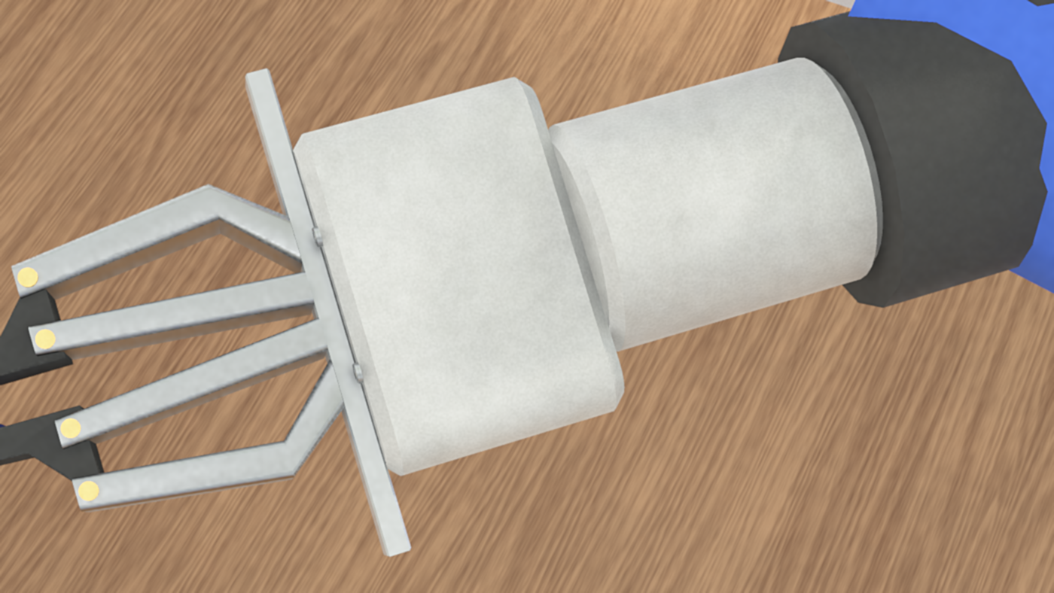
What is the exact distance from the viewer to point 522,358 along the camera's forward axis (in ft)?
1.468

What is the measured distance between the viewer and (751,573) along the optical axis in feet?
4.234

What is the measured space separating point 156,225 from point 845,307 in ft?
3.346

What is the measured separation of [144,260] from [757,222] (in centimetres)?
14.9

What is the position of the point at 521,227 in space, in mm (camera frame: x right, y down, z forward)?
(-1, -17, 451)

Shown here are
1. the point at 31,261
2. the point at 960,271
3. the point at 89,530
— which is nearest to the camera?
the point at 31,261

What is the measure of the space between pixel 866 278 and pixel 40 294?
8.11 inches

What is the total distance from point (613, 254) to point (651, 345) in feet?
3.137

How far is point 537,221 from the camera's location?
1.483ft

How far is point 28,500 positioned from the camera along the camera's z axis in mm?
1336

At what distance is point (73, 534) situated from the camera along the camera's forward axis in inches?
51.97

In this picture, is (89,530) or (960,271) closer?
(960,271)

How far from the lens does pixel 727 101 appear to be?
0.456 meters

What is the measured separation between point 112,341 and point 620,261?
0.394ft

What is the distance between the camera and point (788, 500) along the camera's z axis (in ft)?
4.332

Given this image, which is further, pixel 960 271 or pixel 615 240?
pixel 960 271

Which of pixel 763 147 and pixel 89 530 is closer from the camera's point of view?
pixel 763 147

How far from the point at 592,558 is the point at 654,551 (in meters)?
0.044

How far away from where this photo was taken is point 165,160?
1498mm

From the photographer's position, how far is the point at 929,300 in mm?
1408

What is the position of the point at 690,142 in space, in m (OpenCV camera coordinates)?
(0.039, -0.037, 0.448)

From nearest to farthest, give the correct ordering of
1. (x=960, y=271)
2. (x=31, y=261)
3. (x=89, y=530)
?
(x=31, y=261) < (x=960, y=271) < (x=89, y=530)

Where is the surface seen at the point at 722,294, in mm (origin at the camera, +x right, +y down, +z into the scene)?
(47, 0, 454)
